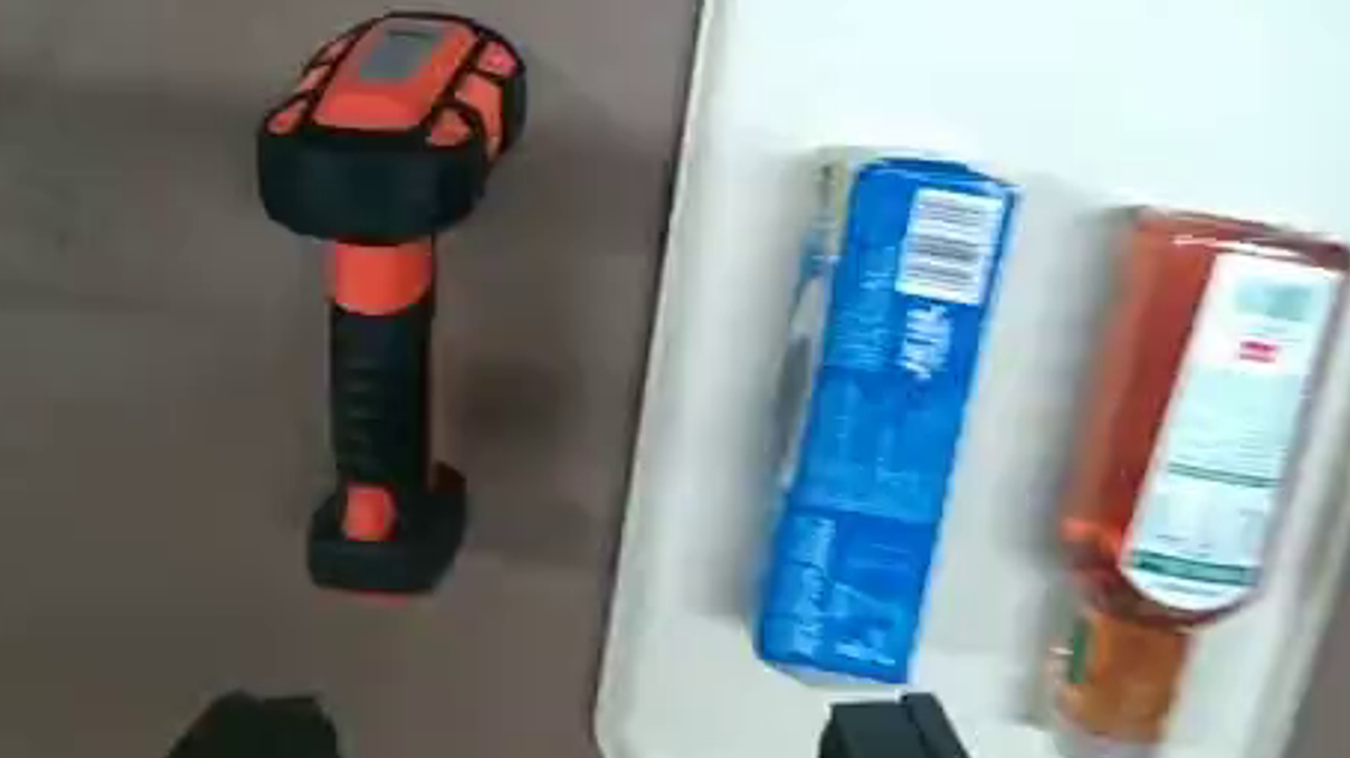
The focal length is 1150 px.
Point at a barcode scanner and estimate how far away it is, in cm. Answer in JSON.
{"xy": [379, 156], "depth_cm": 33.4}
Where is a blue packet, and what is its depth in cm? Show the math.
Position in the image: (905, 239)
Endpoints: (828, 671), (923, 160)
Apparent span = sqrt((923 - 828)^2 + (671 - 160)^2) = 520 px
Physical span ≈ 17.6 cm
Depth = focal length * physical span / apparent span = 1150 * 17.6 / 520 = 38.9 cm
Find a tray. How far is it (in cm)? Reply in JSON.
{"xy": [1110, 25], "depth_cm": 39.6}
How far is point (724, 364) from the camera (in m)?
0.43
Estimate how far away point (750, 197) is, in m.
0.42
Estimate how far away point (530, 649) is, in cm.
46.8
